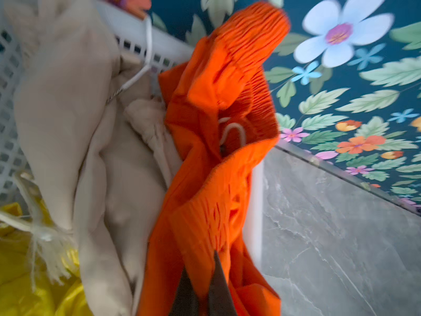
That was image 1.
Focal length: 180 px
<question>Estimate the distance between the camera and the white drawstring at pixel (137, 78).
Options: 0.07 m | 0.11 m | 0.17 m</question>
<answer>0.17 m</answer>
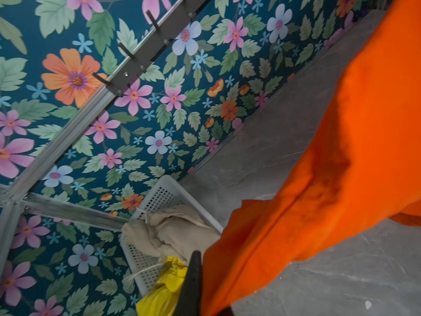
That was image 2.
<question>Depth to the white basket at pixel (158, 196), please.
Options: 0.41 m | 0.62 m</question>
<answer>0.62 m</answer>
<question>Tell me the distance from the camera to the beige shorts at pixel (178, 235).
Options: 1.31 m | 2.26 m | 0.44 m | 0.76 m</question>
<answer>0.44 m</answer>
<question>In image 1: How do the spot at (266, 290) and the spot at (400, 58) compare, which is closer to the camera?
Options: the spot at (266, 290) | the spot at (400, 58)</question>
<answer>the spot at (266, 290)</answer>
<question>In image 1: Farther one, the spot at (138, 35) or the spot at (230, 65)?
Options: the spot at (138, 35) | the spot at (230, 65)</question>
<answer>the spot at (138, 35)</answer>
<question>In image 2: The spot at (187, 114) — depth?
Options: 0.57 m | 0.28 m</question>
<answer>0.57 m</answer>
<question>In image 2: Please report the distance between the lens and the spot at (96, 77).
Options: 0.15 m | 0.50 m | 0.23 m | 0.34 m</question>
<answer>0.34 m</answer>
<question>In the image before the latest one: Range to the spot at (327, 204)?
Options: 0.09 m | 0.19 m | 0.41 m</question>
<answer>0.41 m</answer>
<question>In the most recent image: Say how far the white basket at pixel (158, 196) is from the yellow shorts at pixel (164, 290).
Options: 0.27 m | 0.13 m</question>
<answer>0.27 m</answer>
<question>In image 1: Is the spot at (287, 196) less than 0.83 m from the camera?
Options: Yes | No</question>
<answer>Yes</answer>
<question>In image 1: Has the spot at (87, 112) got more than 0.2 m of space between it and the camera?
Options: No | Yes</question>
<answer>No</answer>
